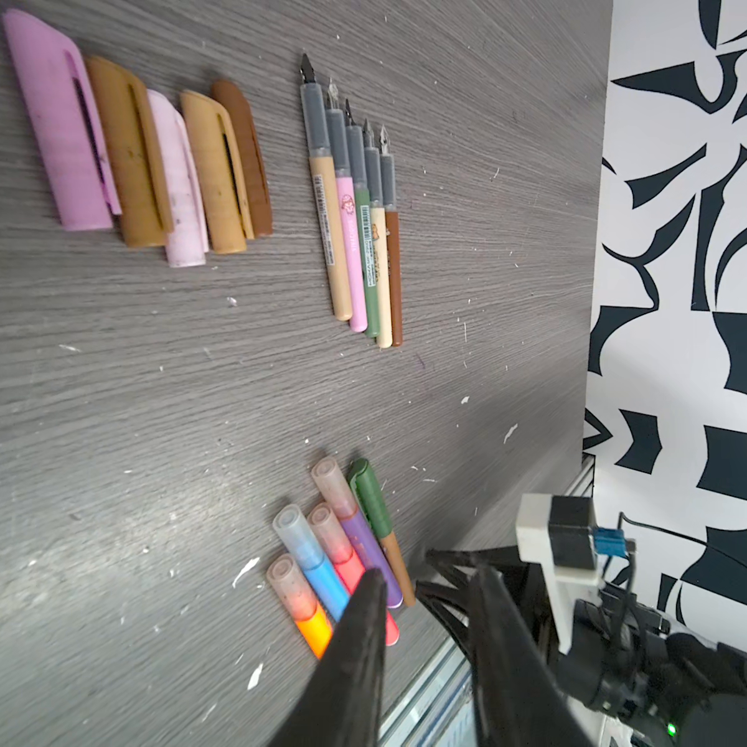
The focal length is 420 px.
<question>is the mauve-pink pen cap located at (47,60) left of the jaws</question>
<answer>yes</answer>
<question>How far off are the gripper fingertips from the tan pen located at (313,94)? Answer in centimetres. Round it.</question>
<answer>21</answer>
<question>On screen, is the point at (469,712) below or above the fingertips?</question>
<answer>below</answer>
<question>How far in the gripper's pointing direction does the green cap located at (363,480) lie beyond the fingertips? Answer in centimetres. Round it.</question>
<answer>14</answer>
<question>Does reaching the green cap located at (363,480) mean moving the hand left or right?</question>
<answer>left</answer>
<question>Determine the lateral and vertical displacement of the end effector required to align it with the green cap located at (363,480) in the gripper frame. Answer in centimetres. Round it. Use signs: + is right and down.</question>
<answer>[-4, 10]</answer>
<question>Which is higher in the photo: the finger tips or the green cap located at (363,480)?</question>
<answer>the green cap located at (363,480)</answer>
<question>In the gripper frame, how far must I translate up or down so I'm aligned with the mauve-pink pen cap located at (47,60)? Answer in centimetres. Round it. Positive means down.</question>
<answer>-11</answer>
